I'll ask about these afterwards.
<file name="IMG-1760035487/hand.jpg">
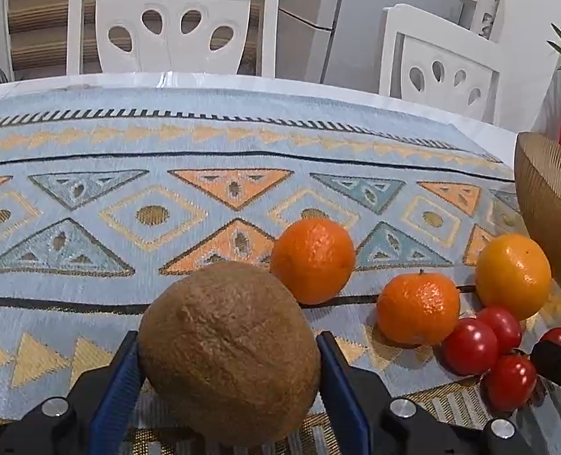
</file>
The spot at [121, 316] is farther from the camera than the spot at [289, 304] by 4 centimeters.
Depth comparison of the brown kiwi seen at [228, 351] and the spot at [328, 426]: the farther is the spot at [328, 426].
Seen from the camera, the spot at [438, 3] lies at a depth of 97 centimeters.
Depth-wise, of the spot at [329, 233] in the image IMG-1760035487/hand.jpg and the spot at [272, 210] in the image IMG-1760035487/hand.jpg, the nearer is the spot at [329, 233] in the image IMG-1760035487/hand.jpg.
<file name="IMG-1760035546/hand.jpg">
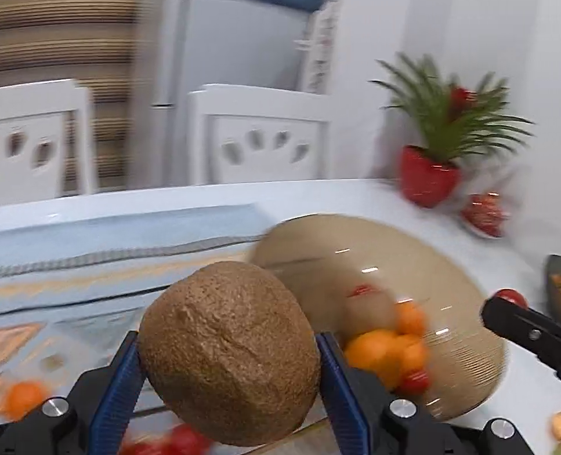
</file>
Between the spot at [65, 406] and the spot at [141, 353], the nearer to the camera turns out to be the spot at [65, 406].
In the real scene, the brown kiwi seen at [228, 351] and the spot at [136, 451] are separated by 17 centimeters, point to point.
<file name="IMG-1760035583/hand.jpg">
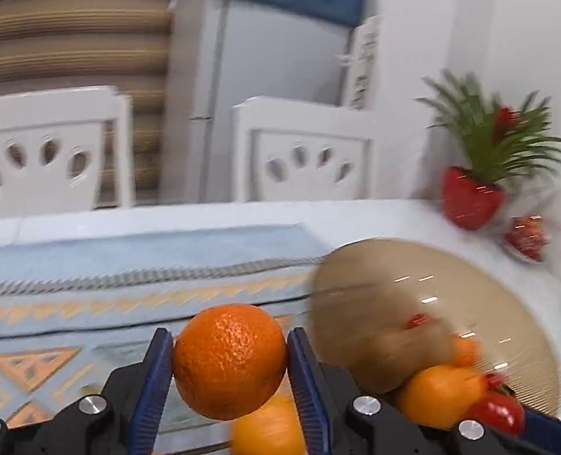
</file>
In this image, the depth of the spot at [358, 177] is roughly 84 centimeters.
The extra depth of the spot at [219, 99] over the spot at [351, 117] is 31 centimeters.
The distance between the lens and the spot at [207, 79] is 104 centimeters.
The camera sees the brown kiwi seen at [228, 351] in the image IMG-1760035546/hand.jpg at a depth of 9 centimeters.
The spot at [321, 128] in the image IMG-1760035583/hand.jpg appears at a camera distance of 75 centimeters.
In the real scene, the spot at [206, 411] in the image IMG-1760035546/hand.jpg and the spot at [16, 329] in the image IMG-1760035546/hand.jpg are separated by 28 centimeters, point to point.
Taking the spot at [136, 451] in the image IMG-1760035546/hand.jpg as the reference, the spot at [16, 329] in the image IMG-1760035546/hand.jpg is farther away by 6 centimeters.
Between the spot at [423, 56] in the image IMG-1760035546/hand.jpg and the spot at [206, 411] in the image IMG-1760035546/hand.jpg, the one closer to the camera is the spot at [206, 411] in the image IMG-1760035546/hand.jpg.
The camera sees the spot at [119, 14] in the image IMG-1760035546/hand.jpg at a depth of 134 centimeters.
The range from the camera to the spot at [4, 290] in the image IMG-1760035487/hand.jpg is 14 centimeters.
